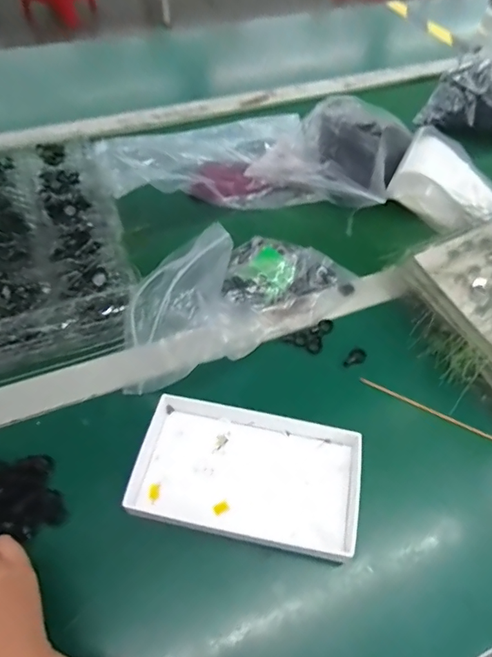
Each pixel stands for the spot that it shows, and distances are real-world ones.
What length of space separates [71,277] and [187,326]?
13.3 centimetres

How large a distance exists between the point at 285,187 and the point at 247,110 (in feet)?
0.84

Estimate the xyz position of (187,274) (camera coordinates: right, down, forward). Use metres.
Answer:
(-0.053, -0.049, 0.410)

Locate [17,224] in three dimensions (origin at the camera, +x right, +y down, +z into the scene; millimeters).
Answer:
(-262, -119, 522)

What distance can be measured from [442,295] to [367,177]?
0.707 ft

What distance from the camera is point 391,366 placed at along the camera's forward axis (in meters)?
0.46

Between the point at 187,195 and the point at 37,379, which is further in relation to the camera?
the point at 187,195

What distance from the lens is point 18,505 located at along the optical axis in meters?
0.36

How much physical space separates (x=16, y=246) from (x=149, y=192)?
6.33 inches

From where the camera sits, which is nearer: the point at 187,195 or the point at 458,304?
the point at 458,304

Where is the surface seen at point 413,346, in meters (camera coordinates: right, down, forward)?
(0.172, 0.018, 0.452)

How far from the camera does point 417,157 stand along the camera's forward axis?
59.0 centimetres

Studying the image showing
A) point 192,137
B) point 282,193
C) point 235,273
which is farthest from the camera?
point 192,137

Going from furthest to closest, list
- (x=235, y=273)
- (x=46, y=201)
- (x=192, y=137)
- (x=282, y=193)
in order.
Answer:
(x=192, y=137), (x=282, y=193), (x=46, y=201), (x=235, y=273)

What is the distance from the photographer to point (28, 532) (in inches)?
13.73

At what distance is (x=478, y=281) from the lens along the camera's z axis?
0.44 meters

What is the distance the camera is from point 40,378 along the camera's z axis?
1.438 ft

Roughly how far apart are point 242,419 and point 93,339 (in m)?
0.17

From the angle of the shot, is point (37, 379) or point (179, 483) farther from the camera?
point (37, 379)

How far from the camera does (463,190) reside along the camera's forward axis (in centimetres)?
56.1

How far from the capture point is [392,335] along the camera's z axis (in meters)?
0.46

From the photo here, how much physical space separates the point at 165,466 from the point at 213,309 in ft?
0.52

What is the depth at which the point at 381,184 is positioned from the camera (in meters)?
0.57
